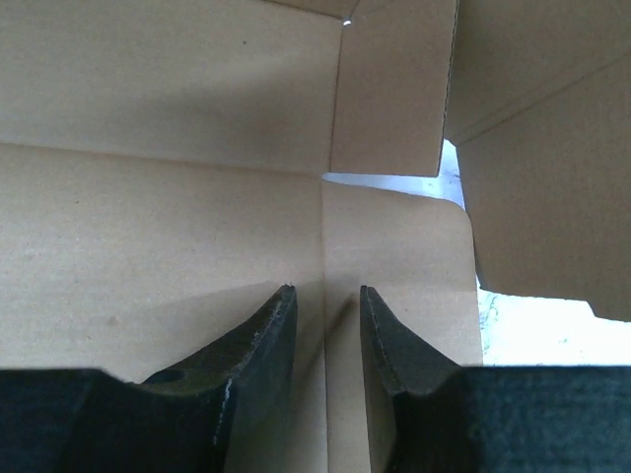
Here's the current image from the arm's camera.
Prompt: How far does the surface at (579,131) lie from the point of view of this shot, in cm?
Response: Roughly 10.8cm.

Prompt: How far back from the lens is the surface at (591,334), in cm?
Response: Close to 19.9cm.

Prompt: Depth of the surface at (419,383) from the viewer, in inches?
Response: About 2.7in.

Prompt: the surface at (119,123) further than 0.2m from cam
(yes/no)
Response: no

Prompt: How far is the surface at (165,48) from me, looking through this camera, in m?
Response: The surface at (165,48) sits about 0.147m away.

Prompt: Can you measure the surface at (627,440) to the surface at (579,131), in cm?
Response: ~10.1cm

